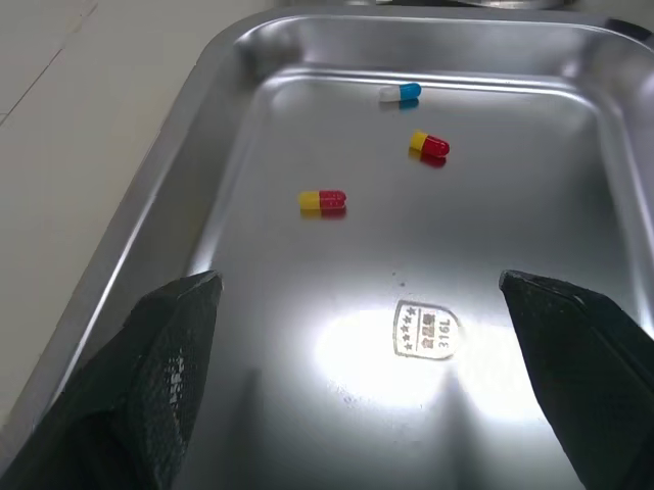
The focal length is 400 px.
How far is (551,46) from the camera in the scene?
188 millimetres

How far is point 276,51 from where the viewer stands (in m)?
0.204

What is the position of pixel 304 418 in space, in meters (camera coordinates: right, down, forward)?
(-0.008, 0.054, 0.125)

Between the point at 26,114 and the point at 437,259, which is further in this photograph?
the point at 26,114

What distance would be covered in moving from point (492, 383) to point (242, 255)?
10.0 centimetres

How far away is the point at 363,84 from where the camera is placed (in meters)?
0.206

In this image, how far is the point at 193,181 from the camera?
16.3 cm

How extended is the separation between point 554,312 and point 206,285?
73mm

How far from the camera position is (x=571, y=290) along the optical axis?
0.078m

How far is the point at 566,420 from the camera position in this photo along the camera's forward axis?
0.075m

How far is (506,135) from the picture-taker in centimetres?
18.2

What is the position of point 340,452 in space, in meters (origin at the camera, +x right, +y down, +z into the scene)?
(0.004, 0.062, 0.120)

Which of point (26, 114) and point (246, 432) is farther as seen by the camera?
point (26, 114)

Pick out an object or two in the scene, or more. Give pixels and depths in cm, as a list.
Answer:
- steel tray [337,352]: 13.5 cm

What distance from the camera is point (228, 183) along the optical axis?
0.179 meters

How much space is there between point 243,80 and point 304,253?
0.098m

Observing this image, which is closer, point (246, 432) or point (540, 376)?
point (540, 376)
